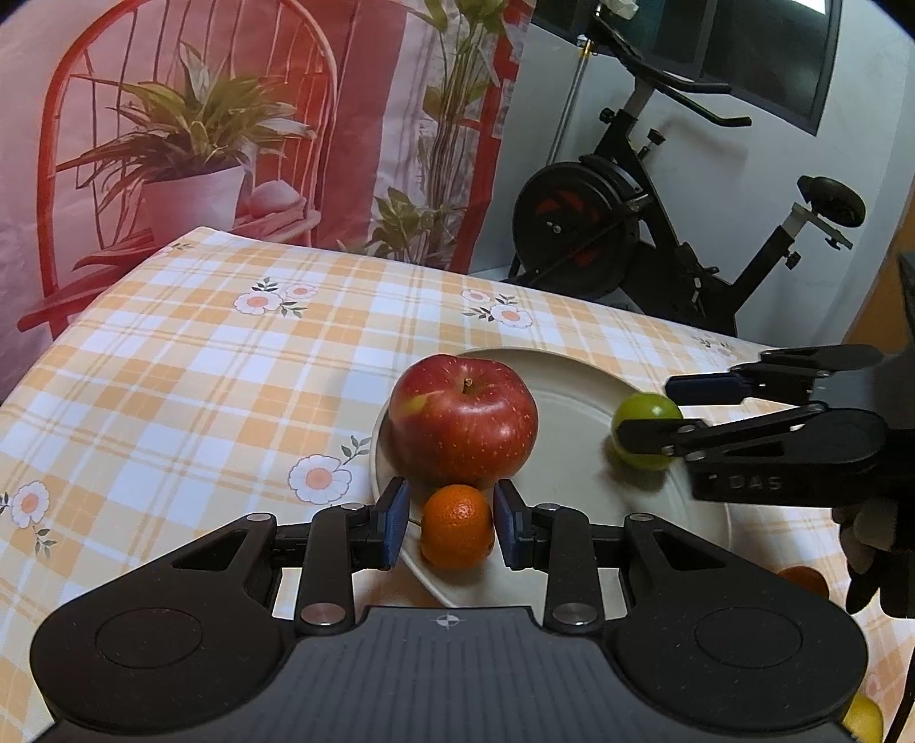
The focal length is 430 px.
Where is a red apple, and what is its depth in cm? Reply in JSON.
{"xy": [462, 416], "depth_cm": 16.9}
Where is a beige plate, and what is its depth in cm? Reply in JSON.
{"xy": [567, 470], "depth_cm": 22.9}
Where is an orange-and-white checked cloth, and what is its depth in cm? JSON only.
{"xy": [233, 375], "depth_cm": 24.2}
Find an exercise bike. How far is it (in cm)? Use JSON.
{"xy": [579, 212], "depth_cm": 122.5}
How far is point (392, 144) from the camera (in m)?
0.64
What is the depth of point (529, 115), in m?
1.28
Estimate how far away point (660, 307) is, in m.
1.17
